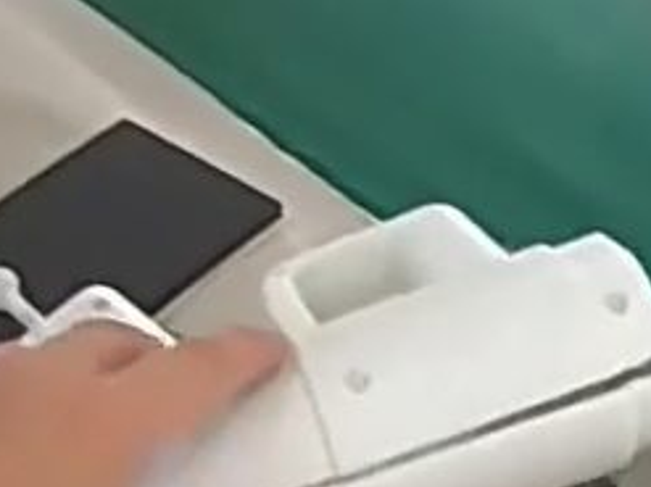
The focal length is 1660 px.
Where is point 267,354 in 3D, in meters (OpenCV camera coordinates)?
(-0.016, 0.030, 0.460)

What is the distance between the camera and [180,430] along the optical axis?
0.445m

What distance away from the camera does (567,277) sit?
0.475 meters

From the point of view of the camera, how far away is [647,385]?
18.58 inches

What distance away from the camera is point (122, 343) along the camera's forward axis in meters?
0.440

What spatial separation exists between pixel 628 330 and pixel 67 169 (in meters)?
0.334

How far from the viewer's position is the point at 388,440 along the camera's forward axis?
0.454 m

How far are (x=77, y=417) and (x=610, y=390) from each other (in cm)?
14.9

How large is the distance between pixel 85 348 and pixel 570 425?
138mm

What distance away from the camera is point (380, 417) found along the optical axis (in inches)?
17.94

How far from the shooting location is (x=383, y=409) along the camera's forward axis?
457mm

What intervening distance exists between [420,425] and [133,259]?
25.1 centimetres

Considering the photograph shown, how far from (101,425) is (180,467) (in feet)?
0.095

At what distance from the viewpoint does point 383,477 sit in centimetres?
45.4

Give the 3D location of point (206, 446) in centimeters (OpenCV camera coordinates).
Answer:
(-3.2, 5.4, 44.9)

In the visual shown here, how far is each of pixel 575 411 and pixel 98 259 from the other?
26.7cm

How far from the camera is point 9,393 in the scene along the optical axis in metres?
0.419

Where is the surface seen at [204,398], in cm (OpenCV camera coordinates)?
(-3.2, 4.2, 44.8)
